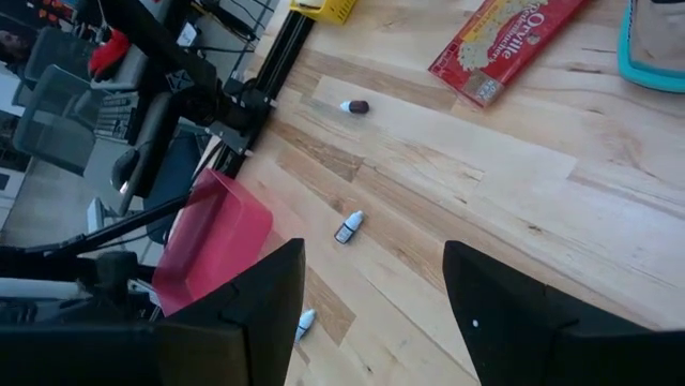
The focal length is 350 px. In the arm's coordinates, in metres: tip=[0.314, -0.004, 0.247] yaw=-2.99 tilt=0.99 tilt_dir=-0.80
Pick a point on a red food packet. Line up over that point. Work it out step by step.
Red food packet: at (510, 28)
Where the gripper would land: (563, 307)
Offset right in the picture ≈ 0.014 m (measured in the arm's xy plane; from this camera angle, the point appears left of the landing spot)
Offset up in the picture ≈ 0.285 m
Picture right, in the arm's axes = (cos(yaw), sin(yaw)) = (cos(-2.99), sin(-2.99)) = (-0.989, -0.151)
Picture up, in the arm's axes = (-sin(yaw), cos(yaw)) = (0.151, -0.989)
Move = offset right · picture right + offset up · picture up = 0.014 · (-0.989, -0.151) + 0.285 · (0.151, -0.989) = (0.029, -0.284) m
Goal = tip + move = (0.314, -0.004) + (0.029, -0.284) = (0.343, -0.288) m
Distance to move = √(0.029² + (-0.284)²) = 0.285 m
Already lined up (within 0.02 m)? 0.285 ≥ 0.02, so no
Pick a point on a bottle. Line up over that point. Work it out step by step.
Bottle: at (350, 225)
Where the gripper would land: (563, 307)
Offset right in the picture ≈ -0.213 m
Offset up in the picture ≈ 0.109 m
Picture right, in the arm's axes = (cos(yaw), sin(yaw)) = (cos(-2.99), sin(-2.99)) = (-0.989, -0.151)
Picture up, in the arm's axes = (-sin(yaw), cos(yaw)) = (0.151, -0.989)
Move = offset right · picture right + offset up · picture up = -0.213 · (-0.989, -0.151) + 0.109 · (0.151, -0.989) = (0.227, -0.076) m
Goal = tip + move = (0.314, -0.004) + (0.227, -0.076) = (0.541, -0.080) m
Distance to move = √(0.227² + (-0.076)²) = 0.239 m
Already lined up (within 0.02 m)? 0.239 ≥ 0.02, so no
